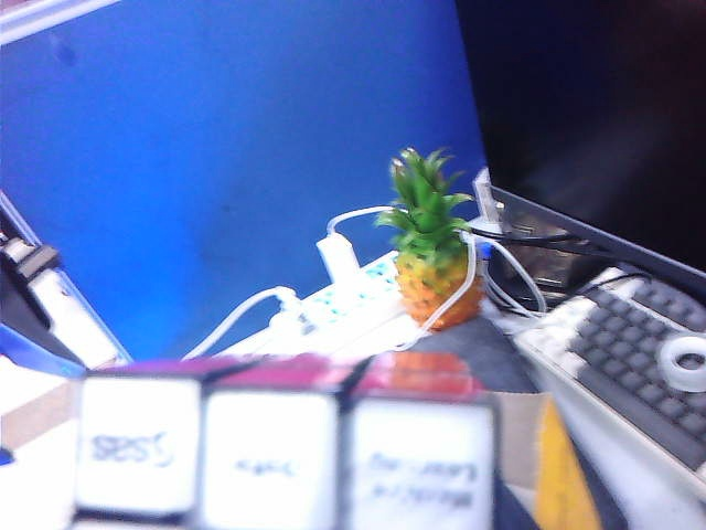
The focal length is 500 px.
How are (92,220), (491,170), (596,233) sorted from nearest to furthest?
1. (596,233)
2. (491,170)
3. (92,220)

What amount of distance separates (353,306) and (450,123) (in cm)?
28.6

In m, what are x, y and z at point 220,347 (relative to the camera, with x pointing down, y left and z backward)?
(0.118, 0.195, -0.705)

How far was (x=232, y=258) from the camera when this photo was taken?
0.657 meters

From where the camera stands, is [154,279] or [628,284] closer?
[628,284]

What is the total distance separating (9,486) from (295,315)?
1.334 ft

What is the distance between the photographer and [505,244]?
1.853 feet

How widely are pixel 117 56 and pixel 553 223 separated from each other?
0.462m

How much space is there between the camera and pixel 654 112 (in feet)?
0.986

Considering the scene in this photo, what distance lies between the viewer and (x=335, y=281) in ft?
2.374

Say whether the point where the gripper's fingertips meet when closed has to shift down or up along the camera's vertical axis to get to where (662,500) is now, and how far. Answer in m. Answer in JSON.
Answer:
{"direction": "down", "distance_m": 0.147}

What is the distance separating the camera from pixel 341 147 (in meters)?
0.650

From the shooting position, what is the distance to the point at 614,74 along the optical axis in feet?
1.026

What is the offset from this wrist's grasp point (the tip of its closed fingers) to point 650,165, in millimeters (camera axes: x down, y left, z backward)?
(-100, -194, -226)

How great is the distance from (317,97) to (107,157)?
0.248 m

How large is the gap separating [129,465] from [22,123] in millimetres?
564

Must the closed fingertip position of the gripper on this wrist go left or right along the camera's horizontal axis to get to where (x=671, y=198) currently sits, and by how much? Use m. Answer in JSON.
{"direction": "right", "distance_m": 0.207}

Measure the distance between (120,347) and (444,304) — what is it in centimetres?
41.6

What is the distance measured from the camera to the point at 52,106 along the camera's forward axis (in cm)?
51.7

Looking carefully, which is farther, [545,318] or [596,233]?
[545,318]

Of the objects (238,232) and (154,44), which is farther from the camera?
(238,232)

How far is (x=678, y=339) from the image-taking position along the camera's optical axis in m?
0.431

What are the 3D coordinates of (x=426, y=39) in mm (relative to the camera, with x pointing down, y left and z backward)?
(-281, -84, -633)

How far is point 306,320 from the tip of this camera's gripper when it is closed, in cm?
61.0

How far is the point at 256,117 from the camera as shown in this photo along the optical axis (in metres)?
0.596

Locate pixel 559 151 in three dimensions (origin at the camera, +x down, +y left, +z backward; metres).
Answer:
(-0.086, -0.155, -0.390)

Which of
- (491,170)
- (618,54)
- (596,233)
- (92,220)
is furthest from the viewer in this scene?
(92,220)
